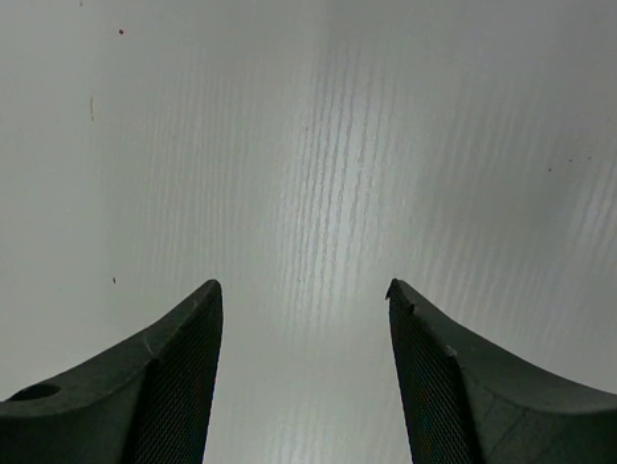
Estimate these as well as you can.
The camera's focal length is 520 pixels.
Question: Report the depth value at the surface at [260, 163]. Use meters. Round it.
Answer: approximately 0.24 m

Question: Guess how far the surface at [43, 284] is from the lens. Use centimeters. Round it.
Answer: approximately 33 cm

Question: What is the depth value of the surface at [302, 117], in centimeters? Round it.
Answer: approximately 23 cm

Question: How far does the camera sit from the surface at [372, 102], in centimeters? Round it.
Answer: approximately 21 cm

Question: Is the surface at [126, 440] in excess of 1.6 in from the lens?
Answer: yes

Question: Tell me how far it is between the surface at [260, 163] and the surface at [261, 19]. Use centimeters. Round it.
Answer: approximately 6 cm

